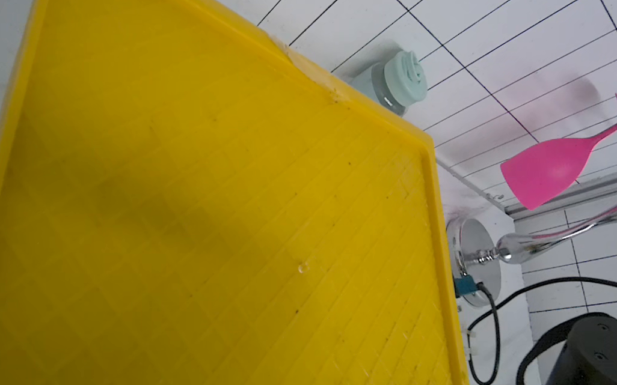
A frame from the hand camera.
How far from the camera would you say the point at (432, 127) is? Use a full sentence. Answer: By my estimate, the point at (432, 127) is 0.717 m from the camera.
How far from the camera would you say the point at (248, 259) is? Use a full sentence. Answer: By my estimate, the point at (248, 259) is 0.135 m from the camera.
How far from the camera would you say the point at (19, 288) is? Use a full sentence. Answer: By my estimate, the point at (19, 288) is 0.086 m from the camera.
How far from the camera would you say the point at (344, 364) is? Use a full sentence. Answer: By my estimate, the point at (344, 364) is 0.151 m from the camera.
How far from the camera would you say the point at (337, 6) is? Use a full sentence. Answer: By my estimate, the point at (337, 6) is 0.518 m from the camera.
